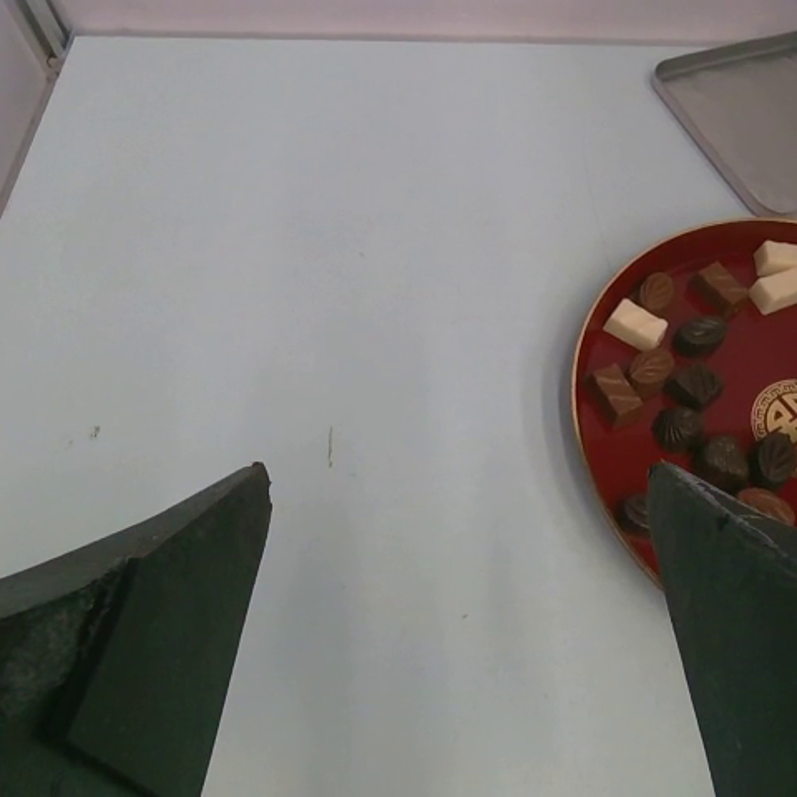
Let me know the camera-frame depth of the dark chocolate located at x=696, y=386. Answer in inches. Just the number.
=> 15.5
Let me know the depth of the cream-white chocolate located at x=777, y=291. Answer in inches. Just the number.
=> 16.8
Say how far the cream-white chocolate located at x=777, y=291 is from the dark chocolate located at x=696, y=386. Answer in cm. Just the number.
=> 9.8
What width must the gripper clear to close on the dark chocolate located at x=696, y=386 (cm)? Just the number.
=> 3.0
